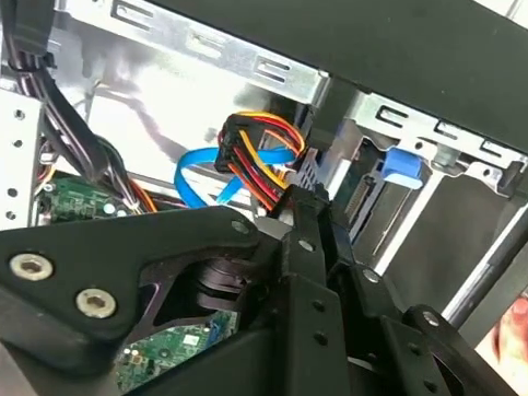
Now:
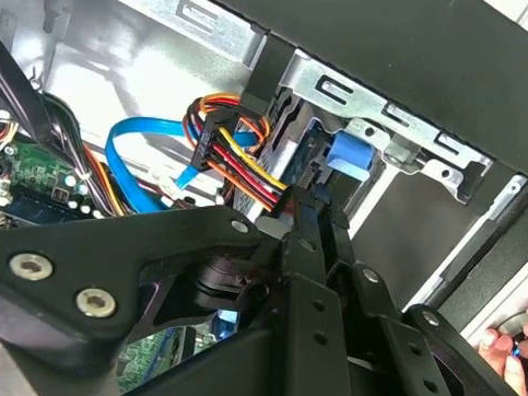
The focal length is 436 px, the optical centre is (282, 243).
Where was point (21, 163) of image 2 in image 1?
[59, 198]
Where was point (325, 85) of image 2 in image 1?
[383, 114]
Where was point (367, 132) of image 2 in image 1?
[417, 146]
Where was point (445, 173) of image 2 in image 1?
[486, 172]
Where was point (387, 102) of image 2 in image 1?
[438, 121]
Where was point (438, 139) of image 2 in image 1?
[483, 146]
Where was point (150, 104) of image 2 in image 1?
[176, 126]
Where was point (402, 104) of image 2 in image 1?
[453, 122]
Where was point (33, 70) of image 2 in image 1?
hidden
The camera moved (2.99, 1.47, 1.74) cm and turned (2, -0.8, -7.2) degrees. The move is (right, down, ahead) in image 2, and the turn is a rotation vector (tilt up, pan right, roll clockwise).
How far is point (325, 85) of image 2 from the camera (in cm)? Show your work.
In image 1: (383, 114)
Lens distortion: small
With the camera's turn undone = (383, 114) rotated by (-2, 0.8, 7.2) degrees = (403, 144)
Shift in x = 403 − 325 = 78 px
Pixels from centre = 403 − 282 = 121 px
Depth = (focal length × move right − pixels from centre × move ahead) ÷ shift = (436 × 2.99 − 121 × 1.74) ÷ 78 = (1303.64 − 210.54) ÷ 78 = 1093.1 ÷ 78 = 14.0 cm
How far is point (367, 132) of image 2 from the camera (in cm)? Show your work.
In image 1: (417, 146)
Lens distortion: small
With the camera's turn undone = (417, 146) rotated by (-2, 0.8, 7.2) degrees = (433, 179)
Shift in x = 433 − 367 = 66 px
Pixels from centre = 433 − 282 = 151 px
Depth = (focal length × move right − pixels from centre × move ahead) ÷ shift = (436 × 2.99 − 151 × 1.74) ÷ 66 = (1303.64 − 262.74) ÷ 66 = 1040.9 ÷ 66 = 15.8 cm
